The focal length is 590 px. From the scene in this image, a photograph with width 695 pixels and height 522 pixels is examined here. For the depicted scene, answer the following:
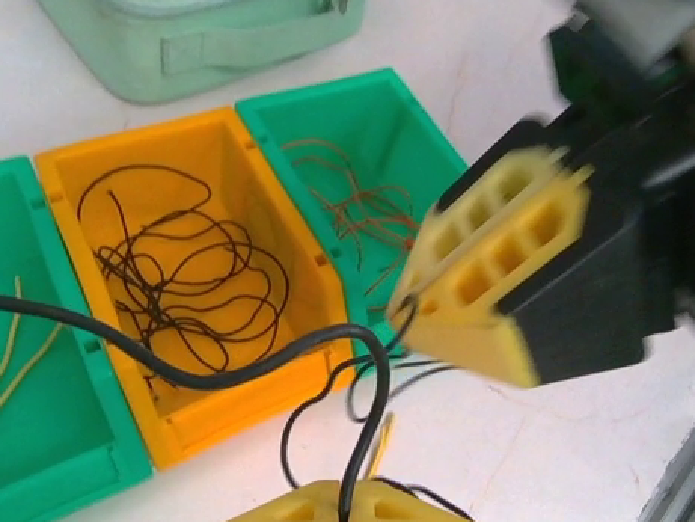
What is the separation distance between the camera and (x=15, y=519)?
0.863 ft

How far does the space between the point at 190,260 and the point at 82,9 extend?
0.195 metres

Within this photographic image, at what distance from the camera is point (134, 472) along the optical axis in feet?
0.937

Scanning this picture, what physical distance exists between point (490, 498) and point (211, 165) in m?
0.272

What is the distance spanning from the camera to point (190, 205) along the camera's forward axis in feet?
1.327

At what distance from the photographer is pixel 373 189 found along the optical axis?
1.490ft

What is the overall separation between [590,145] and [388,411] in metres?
0.252

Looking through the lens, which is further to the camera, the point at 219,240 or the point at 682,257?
the point at 219,240

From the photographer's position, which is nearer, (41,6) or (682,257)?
(682,257)

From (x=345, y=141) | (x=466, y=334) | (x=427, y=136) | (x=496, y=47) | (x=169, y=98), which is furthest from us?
(x=496, y=47)

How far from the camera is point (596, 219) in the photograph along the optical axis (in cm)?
13.6

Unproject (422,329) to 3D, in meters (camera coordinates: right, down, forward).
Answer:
(0.020, 0.019, 0.161)

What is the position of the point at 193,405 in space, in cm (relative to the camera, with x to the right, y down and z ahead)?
(-7.9, 7.4, 29.9)

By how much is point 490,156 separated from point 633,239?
0.168 feet

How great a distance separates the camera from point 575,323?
14.7 cm

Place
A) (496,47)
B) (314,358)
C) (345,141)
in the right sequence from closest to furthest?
(314,358) → (345,141) → (496,47)

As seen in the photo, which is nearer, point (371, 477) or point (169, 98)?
point (371, 477)

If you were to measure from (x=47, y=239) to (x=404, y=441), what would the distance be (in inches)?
9.16

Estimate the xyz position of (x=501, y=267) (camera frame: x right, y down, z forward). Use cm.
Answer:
(4.0, 0.2, 15.5)

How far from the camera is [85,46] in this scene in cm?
44.6

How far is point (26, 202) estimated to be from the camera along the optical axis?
30.6 centimetres

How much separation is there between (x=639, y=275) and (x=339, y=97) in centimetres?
29.4

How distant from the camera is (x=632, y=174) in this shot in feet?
0.443
